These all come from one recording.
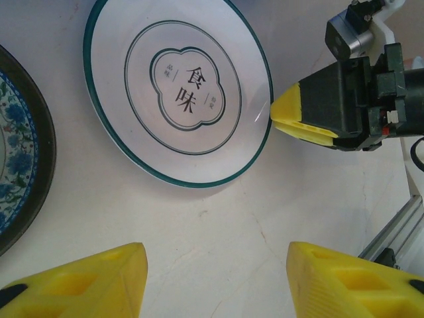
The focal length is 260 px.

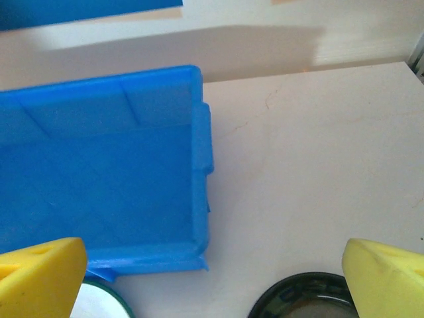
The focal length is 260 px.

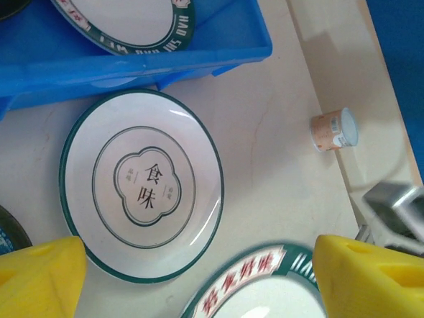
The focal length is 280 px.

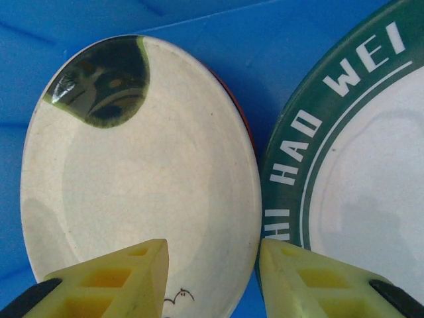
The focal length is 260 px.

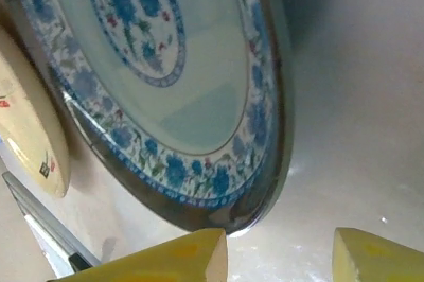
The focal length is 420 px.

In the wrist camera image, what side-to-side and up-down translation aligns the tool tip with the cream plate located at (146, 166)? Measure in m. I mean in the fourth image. left: 0.038 and up: 0.003
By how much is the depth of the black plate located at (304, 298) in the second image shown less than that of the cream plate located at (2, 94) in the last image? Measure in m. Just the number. 0.054
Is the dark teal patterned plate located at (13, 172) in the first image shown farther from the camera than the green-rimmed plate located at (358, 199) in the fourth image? yep
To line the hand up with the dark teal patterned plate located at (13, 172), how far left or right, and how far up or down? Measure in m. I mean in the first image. left: 0.116 and up: 0.001
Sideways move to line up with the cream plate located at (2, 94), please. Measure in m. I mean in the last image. left: 0.198
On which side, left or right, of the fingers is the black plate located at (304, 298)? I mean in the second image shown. right
